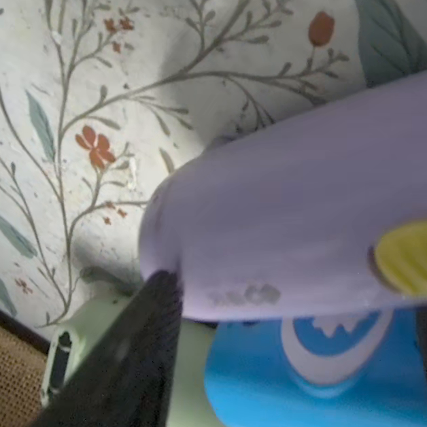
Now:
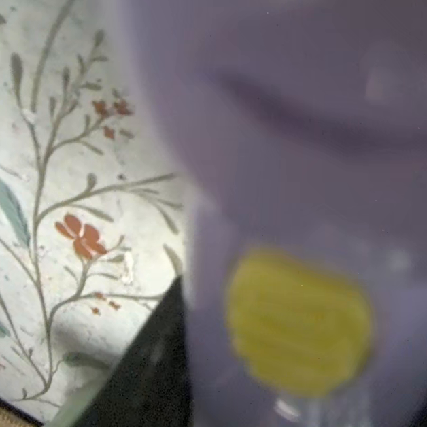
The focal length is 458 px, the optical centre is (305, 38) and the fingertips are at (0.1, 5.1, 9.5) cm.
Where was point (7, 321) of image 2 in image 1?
[35, 240]
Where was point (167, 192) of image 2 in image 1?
[160, 97]
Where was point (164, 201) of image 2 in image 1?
[158, 106]
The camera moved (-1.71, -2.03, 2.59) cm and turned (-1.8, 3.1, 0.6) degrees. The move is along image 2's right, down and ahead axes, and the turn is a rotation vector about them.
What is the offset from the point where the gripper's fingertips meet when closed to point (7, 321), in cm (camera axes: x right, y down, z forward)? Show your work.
In image 1: (35, 240)
Lens distortion: small
Without the rotation = (35, 240) rotated by (1.8, -3.1, -0.6) degrees = (7, 233)
Parallax in y = 233 - 321 = -88 px
Pixels from centre = 233 - 38 = 195 px
Depth = (focal length * move down - pixels from centre * move ahead) / parallax = (458 * (-2.03) - 195 * 2.59) / (-88) = (-929.74 - 505.05) / (-88) = -1434.79 / (-88) = 16.3 cm
Right of the camera ≈ -10.5 cm
Down from the camera ≈ 9.4 cm
Offset = (right, down, depth) - fingertips = (-10.5, 9.4, 16.3) - (0.1, 5.1, 9.5) = (-10.6, 4.3, 6.8) cm
Would closing now pinch that exact spot? no
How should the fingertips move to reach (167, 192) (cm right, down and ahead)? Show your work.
In image 1: (160, 97)
Lens distortion: small
Without the rotation = (160, 97) rotated by (1.8, -3.1, -0.6) degrees = (133, 85)
Parallax in y = 85 - 192 = -107 px
Pixels from centre = 85 - 38 = 47 px
Depth = (focal length * move down - pixels from centre * move ahead) / parallax = (458 * (-2.03) - 47 * 2.59) / (-107) = (-929.74 - 121.73) / (-107) = -1051.47 / (-107) = 9.8 cm
Right of the camera ≈ -2.9 cm
Down from the camera ≈ 3.1 cm
Offset = (right, down, depth) - fingertips = (-2.9, 3.1, 9.8) - (0.1, 5.1, 9.5) = (-3.0, -2.0, 0.3) cm
Would closing now pinch that exact spot? maybe
